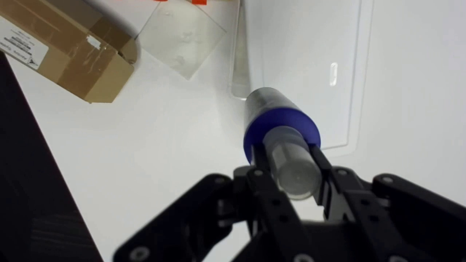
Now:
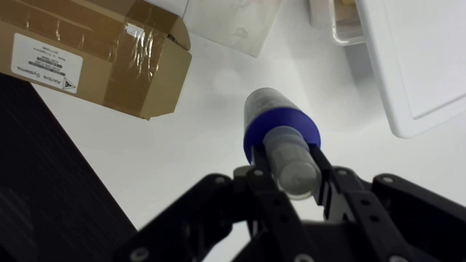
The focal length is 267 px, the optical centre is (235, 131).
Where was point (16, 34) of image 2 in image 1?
[0, 16]
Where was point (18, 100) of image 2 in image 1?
out of view
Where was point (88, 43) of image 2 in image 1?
[55, 39]
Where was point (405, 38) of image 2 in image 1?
hidden
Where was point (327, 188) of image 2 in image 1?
on the gripper
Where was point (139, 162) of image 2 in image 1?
[77, 129]
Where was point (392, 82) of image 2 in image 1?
hidden
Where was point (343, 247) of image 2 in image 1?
on the gripper
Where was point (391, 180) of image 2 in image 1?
on the gripper
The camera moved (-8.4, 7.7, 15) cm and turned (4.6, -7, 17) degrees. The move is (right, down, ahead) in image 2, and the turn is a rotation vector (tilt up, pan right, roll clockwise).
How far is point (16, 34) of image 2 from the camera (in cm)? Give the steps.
In image 1: (0, 16)
Lens distortion: small
With the camera's turn undone = (0, 16) rotated by (-4.6, 7, -17) degrees = (39, 110)
Disparity in y = 110 - 34 = 76 px
Pixels from centre = 110 - 131 = -21 px
Depth = (focal length * move down - pixels from centre * move ahead) / disparity = (267 * 7.7 - (-21) * 15) / 76 = (2055.9 - (-315)) / 76 = 2370.9 / 76 = 31.2 cm
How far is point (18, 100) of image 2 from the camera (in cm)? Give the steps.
In image 1: out of view, so can't triangulate
Depth by eye ~ 113.7 cm
